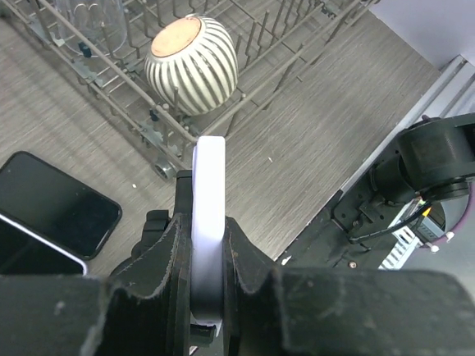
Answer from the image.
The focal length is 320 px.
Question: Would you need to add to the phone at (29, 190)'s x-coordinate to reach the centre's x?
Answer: yes

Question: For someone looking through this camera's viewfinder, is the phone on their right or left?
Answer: left

